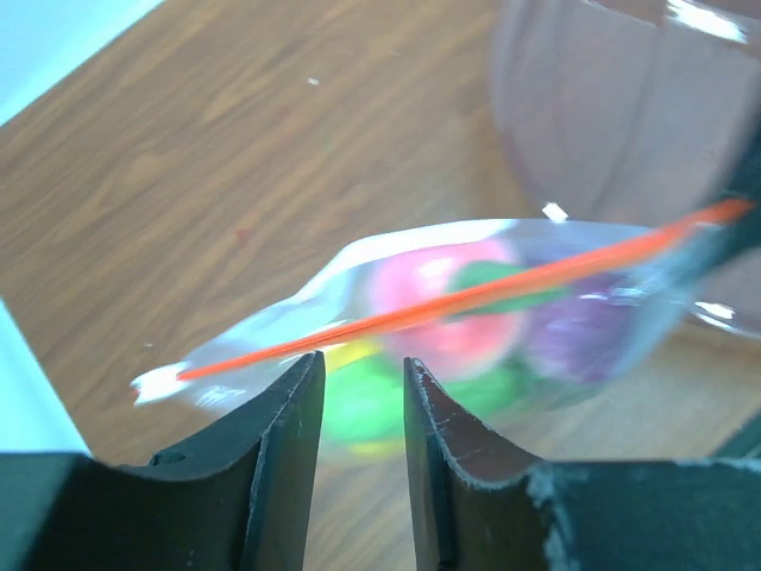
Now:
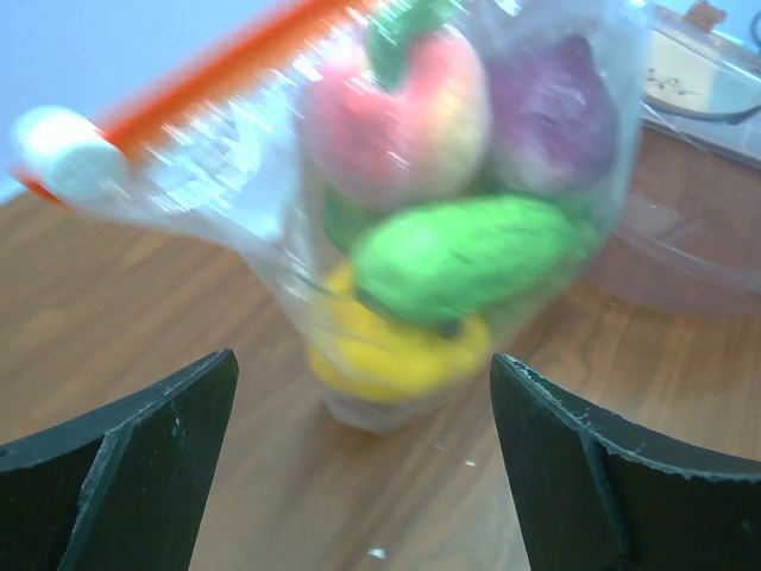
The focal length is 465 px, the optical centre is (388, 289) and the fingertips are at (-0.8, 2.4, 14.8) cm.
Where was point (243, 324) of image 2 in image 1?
[289, 196]
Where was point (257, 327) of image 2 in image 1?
[300, 202]
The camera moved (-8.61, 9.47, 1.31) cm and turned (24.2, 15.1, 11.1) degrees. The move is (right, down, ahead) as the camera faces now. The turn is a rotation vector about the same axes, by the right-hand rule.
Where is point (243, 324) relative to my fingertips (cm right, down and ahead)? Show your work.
Match in image 1: (289, 196)
Lens distortion: small
With the camera's turn undone = (289, 196) rotated by (-24.2, -15.1, -11.1) degrees = (148, 433)
Disparity in y = 433 - 324 = 109 px
Pixels from centre = 433 - 289 = 144 px
Depth = (focal length * move down - pixels from centre * move ahead) / disparity = (465 * 9.47 - 144 * 1.31) / 109 = (4403.55 - 188.64) / 109 = 4214.91 / 109 = 38.7 cm
Right of the camera = (x - centre x) * depth / focal length = (243 - 388) * 38.7 / 465 = -12.1 cm
Down from the camera = (y - centre y) * depth / focal length = (324 - 289) * 38.7 / 465 = 2.9 cm
Offset = (right, down, depth) - fingertips = (-12.1, 2.9, 38.7) - (-0.8, 2.4, 14.8) = (-11.3, 0.5, 23.9) cm
Between the fingers? no
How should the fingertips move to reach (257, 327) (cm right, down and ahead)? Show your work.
Match in image 1: (300, 202)
Lens distortion: small
With the camera's turn undone = (300, 202) rotated by (-24.2, -15.1, -11.1) degrees = (162, 437)
Disparity in y = 437 - 327 = 110 px
Pixels from centre = 437 - 289 = 148 px
Depth = (focal length * move down - pixels from centre * move ahead) / disparity = (465 * 9.47 - 148 * 1.31) / 110 = (4403.55 - 193.88) / 110 = 4209.67 / 110 = 38.3 cm
Right of the camera = (x - centre x) * depth / focal length = (257 - 388) * 38.3 / 465 = -10.8 cm
Down from the camera = (y - centre y) * depth / focal length = (327 - 289) * 38.3 / 465 = 3.1 cm
Offset = (right, down, depth) - fingertips = (-10.8, 3.1, 38.3) - (-0.8, 2.4, 14.8) = (-10.0, 0.7, 23.5) cm
Between the fingers? no
